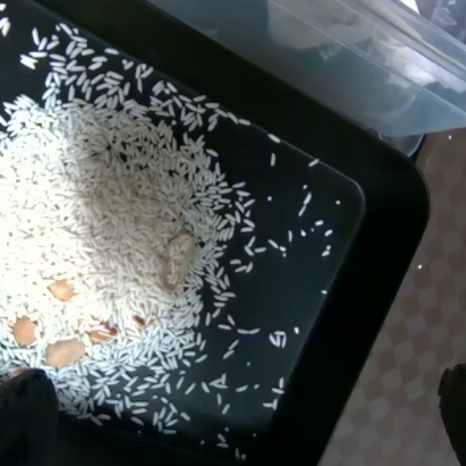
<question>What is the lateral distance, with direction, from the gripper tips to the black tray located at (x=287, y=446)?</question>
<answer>Right by 2.3cm</answer>
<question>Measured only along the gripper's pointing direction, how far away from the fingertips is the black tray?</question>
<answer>Around 8.2cm</answer>
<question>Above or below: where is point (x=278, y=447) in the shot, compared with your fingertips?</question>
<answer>Below</answer>
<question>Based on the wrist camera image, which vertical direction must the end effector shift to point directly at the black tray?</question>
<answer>Down</answer>
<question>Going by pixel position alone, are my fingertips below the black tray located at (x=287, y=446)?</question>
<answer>No</answer>
